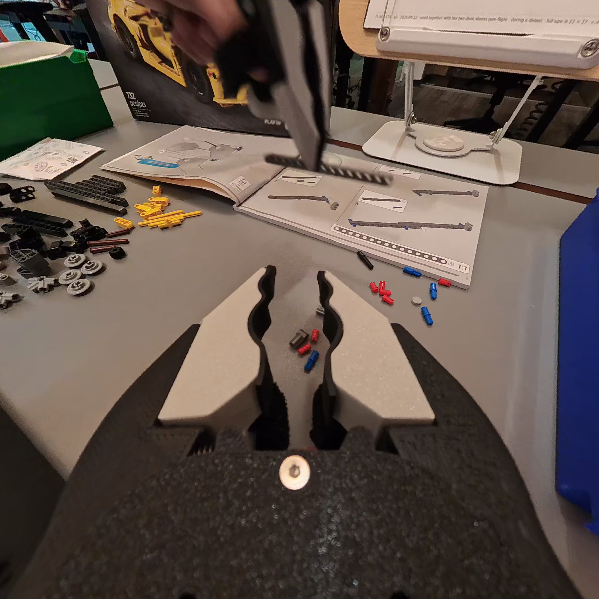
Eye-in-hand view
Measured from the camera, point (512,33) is 9.8 inches away.
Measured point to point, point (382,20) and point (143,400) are 17.3 inches apart.
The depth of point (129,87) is 18.0 inches.
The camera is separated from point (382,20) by 11.5 inches.
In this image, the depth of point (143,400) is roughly 2.7 inches.
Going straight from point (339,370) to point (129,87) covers 25.3 inches.
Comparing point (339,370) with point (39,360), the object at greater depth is point (39,360).
